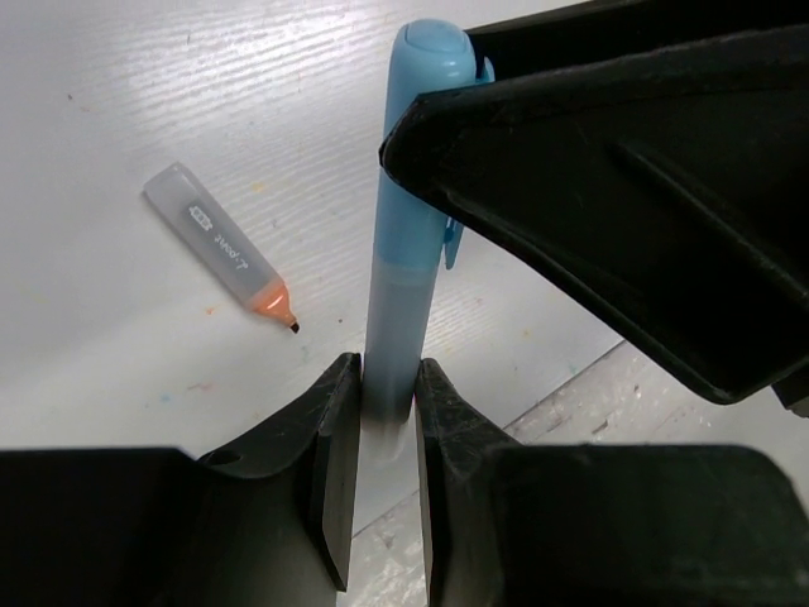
How wide does the orange-tipped marker located at (218, 253) measure?
(A) 2.5 centimeters
(B) 13.0 centimeters
(C) 7.5 centimeters
(D) 4.4 centimeters
A
Give the true size of the orange-tipped marker located at (218, 253) along its longest axis.
(A) 14.4 centimeters
(B) 10.2 centimeters
(C) 7.2 centimeters
B
What's the range from the camera to the orange-tipped marker located at (218, 253)?
(A) 24.9 centimeters
(B) 54.6 centimeters
A
